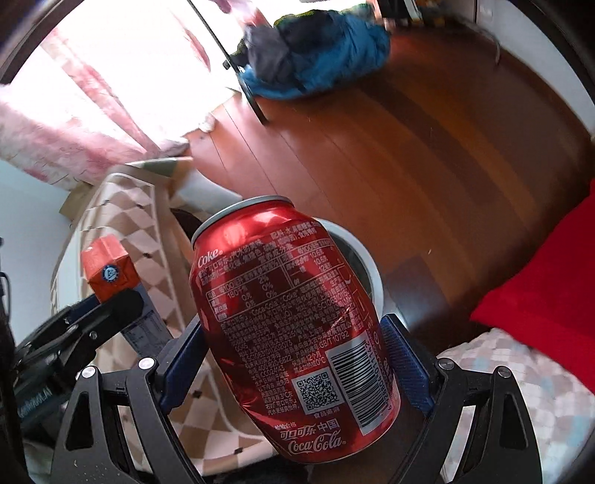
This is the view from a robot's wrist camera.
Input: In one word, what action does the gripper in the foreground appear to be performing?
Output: Grasping
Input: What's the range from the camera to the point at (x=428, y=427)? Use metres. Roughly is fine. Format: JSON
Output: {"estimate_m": 0.04}
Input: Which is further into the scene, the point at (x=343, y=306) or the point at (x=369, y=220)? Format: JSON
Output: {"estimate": "point at (x=369, y=220)"}
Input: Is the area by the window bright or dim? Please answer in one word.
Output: Bright
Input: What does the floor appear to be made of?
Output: The floor appears to be made of reddish-brown wooden planks.
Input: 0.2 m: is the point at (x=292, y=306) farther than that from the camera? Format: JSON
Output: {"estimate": false}
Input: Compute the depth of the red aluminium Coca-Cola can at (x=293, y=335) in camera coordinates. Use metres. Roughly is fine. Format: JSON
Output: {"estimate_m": 0.08}
